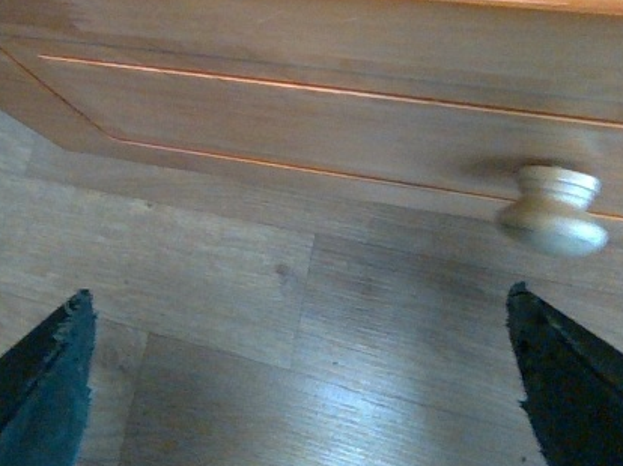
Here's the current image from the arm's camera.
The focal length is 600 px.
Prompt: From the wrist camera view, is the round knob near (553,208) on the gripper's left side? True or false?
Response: false

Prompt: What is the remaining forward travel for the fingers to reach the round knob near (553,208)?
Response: around 4.4 centimetres

